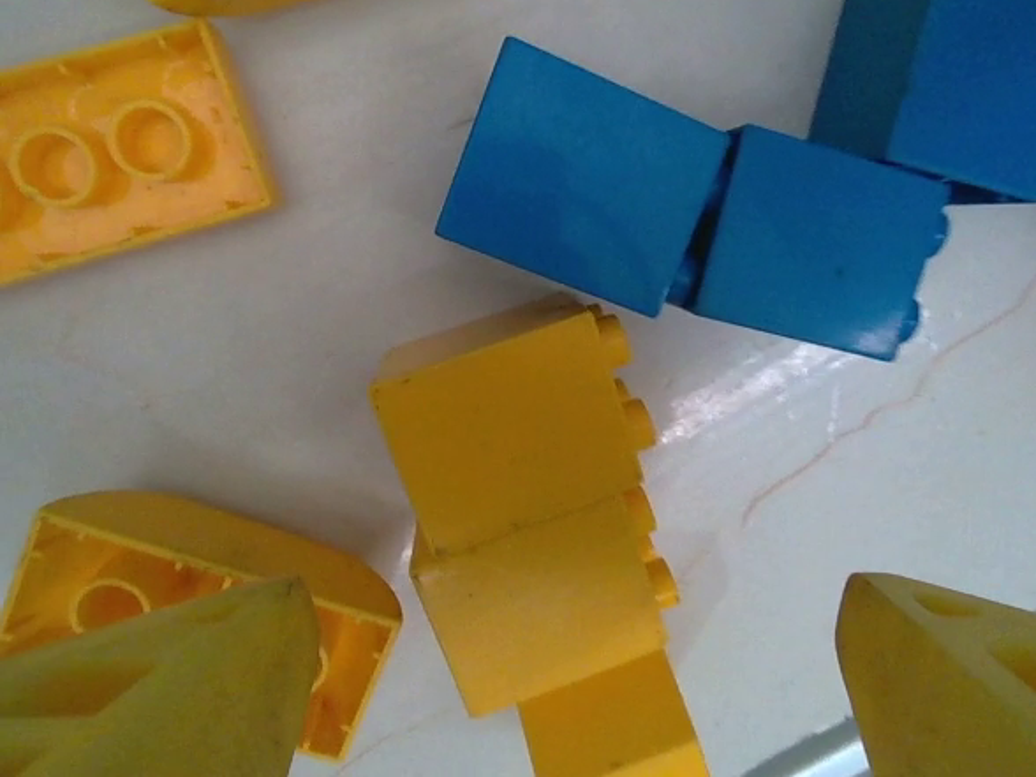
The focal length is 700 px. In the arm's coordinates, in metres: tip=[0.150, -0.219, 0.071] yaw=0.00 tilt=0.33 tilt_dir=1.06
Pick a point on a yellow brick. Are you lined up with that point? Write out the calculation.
Yellow brick: pixel (511, 423)
Going straight down, the gripper lands at: (550, 533)
Error right in the image ≈ -0.006 m
Error up in the image ≈ 0.019 m
Image right, in the arm's axes = (cos(yaw), sin(yaw)) = (cos(0.00), sin(0.00)) = (1.000, 0.000)
Image up, in the arm's axes = (-sin(yaw), cos(yaw)) = (0.000, 1.000)
Move = error right × image right + error up × image up = -0.006 × (1.000, 0.000) + 0.019 × (0.000, 1.000) = (-0.006, 0.019) m
Target = tip + move = (0.150, -0.219) + (-0.006, 0.019) = (0.144, -0.200) m
Distance to move = √((-0.006)² + 0.019²) = 0.01992 m
Lined up (within 0.02 m)? 0.01992 < 0.02, so yes
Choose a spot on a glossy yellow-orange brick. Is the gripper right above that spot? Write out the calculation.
Glossy yellow-orange brick: pixel (550, 605)
Going straight down, the gripper lands at: (550, 533)
Error right in the image ≈ 0.000 m
Error up in the image ≈ -0.014 m
Image right, in the arm's axes = (cos(yaw), sin(yaw)) = (cos(0.00), sin(0.00)) = (1.000, 0.000)
Image up, in the arm's axes = (-sin(yaw), cos(yaw)) = (0.000, 1.000)
Move = error right × image right + error up × image up = 0.000 × (1.000, 0.000) + (-0.014) × (0.000, 1.000) = (0.000, -0.014) m
Target = tip + move = (0.150, -0.219) + (0.000, -0.014) = (0.150, -0.233) m
Distance to move = √(0.000² + (-0.014)²) = 0.014 m
Lined up (within 0.02 m)? 0.014 < 0.02, so yes
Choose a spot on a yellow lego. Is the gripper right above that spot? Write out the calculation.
Yellow lego: pixel (127, 138)
Going straight down, the gripper lands at: (550, 533)
Error right in the image ≈ -0.068 m
Error up in the image ≈ 0.068 m
Image right, in the arm's axes = (cos(yaw), sin(yaw)) = (cos(0.00), sin(0.00)) = (1.000, 0.000)
Image up, in the arm's axes = (-sin(yaw), cos(yaw)) = (0.000, 1.000)
Move = error right × image right + error up × image up = -0.068 × (1.000, 0.000) + 0.068 × (0.000, 1.000) = (-0.068, 0.068) m
Target = tip + move = (0.150, -0.219) + (-0.068, 0.068) = (0.082, -0.151) m
Distance to move = √((-0.068)² + 0.068²) = 0.096 m
Lined up (within 0.02 m)? 0.096 ≥ 0.02, so no
